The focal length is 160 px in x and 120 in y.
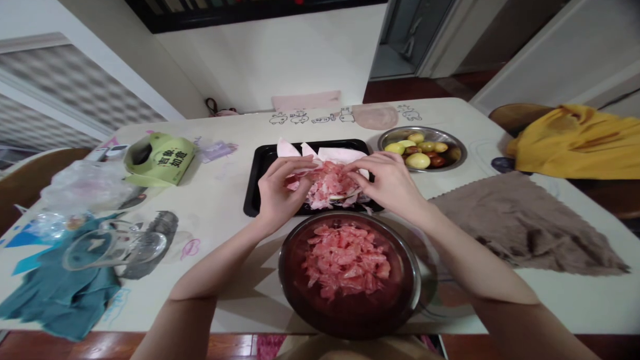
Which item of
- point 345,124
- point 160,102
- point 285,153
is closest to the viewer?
point 285,153

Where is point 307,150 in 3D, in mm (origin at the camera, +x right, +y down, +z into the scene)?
(-36, -113, 469)

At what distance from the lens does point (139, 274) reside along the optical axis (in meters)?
0.332

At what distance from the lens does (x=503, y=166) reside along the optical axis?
0.469 meters

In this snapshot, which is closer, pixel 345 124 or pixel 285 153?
pixel 285 153

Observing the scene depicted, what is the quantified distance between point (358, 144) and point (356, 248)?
1.137 ft

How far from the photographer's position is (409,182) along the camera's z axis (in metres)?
0.225

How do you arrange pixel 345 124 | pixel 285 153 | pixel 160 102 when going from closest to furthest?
pixel 285 153 → pixel 345 124 → pixel 160 102

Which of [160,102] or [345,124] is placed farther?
[160,102]

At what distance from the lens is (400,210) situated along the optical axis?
0.224 m

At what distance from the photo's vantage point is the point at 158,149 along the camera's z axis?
0.444 m

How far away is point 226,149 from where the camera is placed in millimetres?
507

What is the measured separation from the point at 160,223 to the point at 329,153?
1.650 feet

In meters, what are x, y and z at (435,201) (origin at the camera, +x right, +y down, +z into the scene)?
(0.267, 0.065, 0.408)

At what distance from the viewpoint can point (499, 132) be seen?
0.540 meters

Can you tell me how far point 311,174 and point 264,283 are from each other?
293 mm

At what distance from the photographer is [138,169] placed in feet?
1.296

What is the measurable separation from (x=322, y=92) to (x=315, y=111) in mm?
496

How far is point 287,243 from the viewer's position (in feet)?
0.955

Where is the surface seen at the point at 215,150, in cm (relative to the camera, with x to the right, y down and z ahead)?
(-34.1, -13.0, 50.3)

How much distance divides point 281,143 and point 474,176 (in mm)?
517

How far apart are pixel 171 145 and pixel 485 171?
880mm
